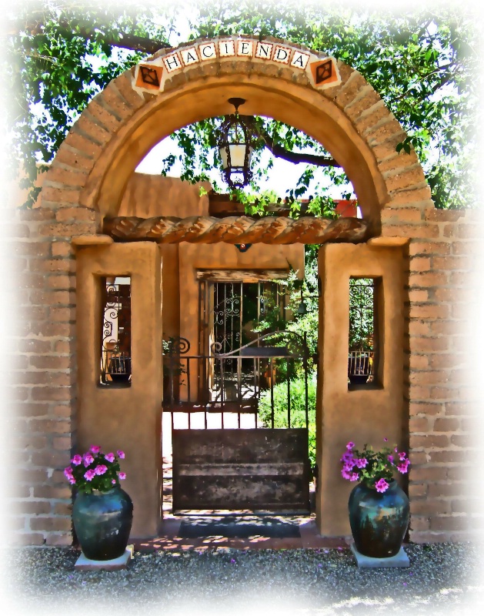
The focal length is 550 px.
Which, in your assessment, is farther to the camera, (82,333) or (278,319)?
(278,319)

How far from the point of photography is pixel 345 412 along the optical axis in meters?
4.12

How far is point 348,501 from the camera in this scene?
13.4 feet

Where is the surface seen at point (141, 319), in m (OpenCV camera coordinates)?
(-0.76, 0.09, 4.13)

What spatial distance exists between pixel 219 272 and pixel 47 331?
5.86m

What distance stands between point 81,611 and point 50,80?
453 cm

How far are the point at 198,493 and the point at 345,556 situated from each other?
1298 millimetres

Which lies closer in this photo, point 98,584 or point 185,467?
point 98,584

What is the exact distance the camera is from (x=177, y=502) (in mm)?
4559

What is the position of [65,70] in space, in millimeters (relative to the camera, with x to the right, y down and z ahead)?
(-1635, -2202, 5117)

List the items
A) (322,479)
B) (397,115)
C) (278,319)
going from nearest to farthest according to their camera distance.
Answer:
(322,479) < (397,115) < (278,319)

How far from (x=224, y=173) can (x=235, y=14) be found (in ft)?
6.24

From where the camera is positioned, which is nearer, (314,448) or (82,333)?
(82,333)

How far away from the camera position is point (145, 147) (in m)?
4.56

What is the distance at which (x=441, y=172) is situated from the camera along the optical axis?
5258 mm

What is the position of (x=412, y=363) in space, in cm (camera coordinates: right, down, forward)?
(121, 39, 392)

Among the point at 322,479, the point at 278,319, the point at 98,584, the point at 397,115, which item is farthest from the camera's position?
the point at 278,319

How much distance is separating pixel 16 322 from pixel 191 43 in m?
2.32

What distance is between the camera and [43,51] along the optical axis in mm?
5336

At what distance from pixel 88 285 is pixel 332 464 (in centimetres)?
226

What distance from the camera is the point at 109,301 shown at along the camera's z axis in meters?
6.87

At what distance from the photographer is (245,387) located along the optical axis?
9625 millimetres

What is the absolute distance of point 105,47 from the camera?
18.3 feet
